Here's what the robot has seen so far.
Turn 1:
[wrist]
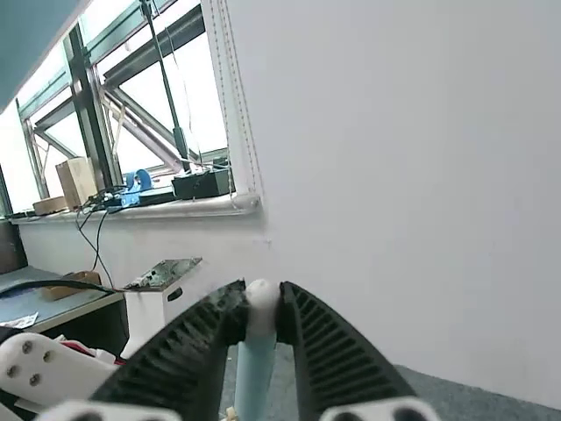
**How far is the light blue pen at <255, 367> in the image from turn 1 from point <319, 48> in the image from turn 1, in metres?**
0.566 m.

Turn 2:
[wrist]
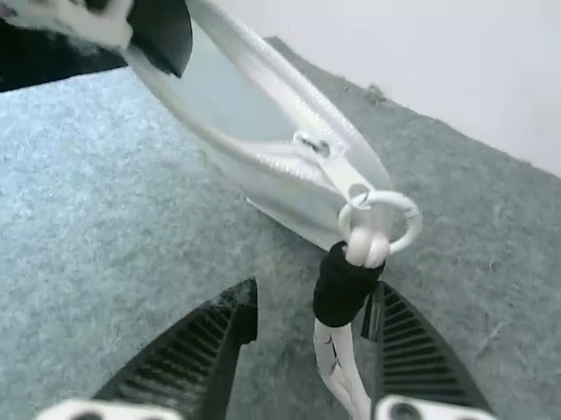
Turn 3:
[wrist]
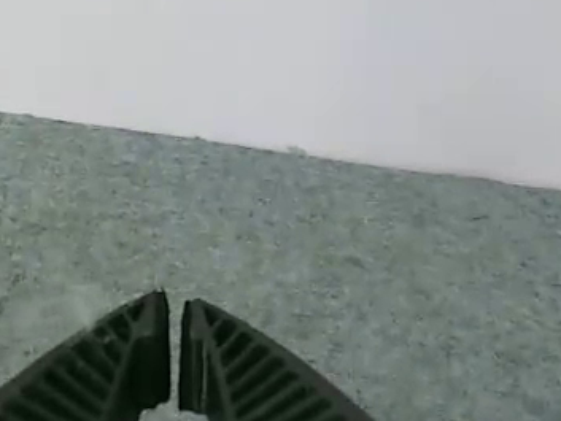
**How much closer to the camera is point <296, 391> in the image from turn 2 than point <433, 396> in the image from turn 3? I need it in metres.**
0.136 m.

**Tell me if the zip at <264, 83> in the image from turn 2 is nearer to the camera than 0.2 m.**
Yes.

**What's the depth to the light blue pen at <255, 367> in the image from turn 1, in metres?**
0.130 m.

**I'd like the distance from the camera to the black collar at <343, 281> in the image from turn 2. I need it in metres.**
0.131 m.

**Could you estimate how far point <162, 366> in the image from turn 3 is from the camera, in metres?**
0.118 m.

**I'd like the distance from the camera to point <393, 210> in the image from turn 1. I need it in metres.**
0.578 m.

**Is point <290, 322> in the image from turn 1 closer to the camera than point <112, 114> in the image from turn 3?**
Yes.

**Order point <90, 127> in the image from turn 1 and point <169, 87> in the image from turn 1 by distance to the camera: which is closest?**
Point <169, 87> in the image from turn 1.

